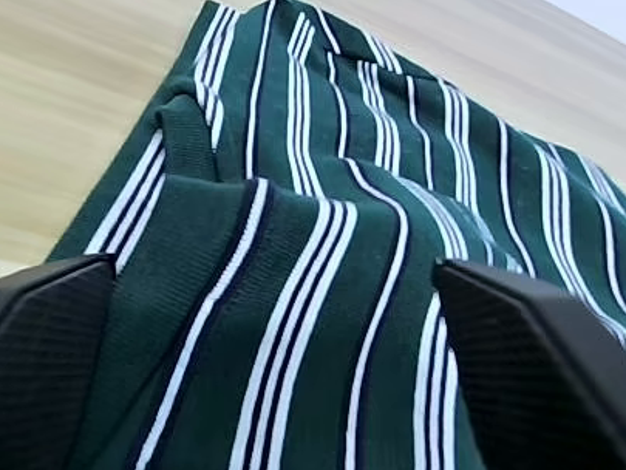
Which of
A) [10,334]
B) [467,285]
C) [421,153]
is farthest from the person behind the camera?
[421,153]

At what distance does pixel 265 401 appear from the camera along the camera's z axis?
0.097m

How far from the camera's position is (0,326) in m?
0.060

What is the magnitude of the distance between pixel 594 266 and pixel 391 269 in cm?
13.9

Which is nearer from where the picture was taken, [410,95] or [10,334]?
[10,334]

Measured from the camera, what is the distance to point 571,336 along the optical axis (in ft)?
0.220

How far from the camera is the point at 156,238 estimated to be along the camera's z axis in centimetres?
11.0

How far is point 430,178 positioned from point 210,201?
0.117 meters

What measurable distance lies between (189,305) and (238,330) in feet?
0.040

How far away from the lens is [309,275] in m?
0.116

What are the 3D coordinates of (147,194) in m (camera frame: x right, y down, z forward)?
(-0.044, -0.011, 0.121)

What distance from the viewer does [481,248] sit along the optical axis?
0.168 m

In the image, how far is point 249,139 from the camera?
0.150m

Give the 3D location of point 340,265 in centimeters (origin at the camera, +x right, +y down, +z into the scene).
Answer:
(0.7, 0.8, 12.0)

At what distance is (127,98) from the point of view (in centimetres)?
16.6

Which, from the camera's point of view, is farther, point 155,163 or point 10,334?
point 155,163

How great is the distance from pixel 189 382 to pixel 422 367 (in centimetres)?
5.5

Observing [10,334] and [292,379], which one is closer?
[10,334]

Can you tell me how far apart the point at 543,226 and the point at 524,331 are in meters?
0.169

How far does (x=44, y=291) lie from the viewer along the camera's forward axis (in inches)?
2.71

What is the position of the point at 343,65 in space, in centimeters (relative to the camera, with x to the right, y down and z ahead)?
(1.4, -8.1, 22.5)

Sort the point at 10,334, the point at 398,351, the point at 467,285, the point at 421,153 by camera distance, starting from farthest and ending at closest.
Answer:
the point at 421,153 > the point at 398,351 > the point at 467,285 > the point at 10,334

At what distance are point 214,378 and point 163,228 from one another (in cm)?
3.9
